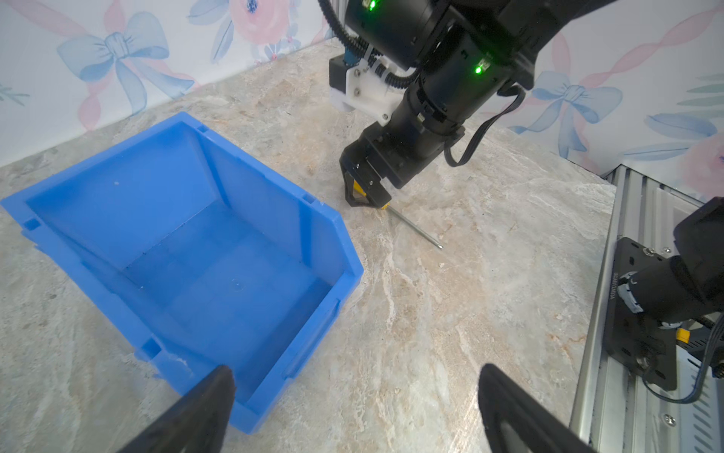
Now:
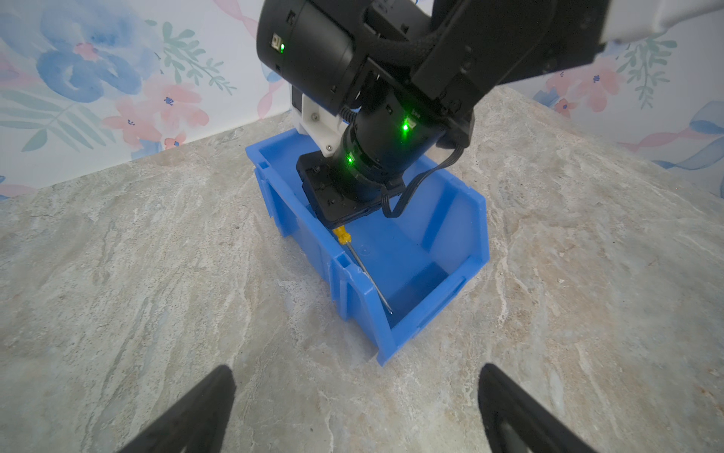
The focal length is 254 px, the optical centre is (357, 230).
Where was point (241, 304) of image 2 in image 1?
[64, 406]
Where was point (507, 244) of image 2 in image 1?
[392, 238]
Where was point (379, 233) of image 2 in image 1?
[255, 259]
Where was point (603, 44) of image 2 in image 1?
moved
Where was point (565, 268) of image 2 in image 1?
[445, 251]
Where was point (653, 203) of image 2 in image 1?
[511, 169]
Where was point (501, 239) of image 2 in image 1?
[386, 234]
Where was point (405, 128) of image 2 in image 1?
moved
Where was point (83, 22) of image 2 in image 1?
out of view
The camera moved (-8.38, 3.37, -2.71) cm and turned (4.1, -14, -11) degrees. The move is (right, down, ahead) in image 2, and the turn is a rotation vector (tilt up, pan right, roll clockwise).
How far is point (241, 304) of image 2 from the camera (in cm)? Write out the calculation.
Same point in image 1: (64, 406)
Lens distortion: small, but non-square pixels can throw off triangulation
Depth ~ 29.3 cm
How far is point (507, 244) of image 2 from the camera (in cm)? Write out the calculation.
Same point in image 1: (392, 238)
Lens distortion: small
Corrected for the turn = (392, 238) rotated by (-4.1, 14, 11) degrees = (455, 271)
Parallax in x = 455 - 507 = -52 px
Pixels from centre = 455 - 357 = 98 px
Depth = (focal length * move right - pixels from centre * move ahead) / parallax = (254 * (-8.38) - 98 * (-2.71)) / (-52) = (-2128.52 - (-265.58)) / (-52) = -1862.94 / (-52) = 35.8 cm
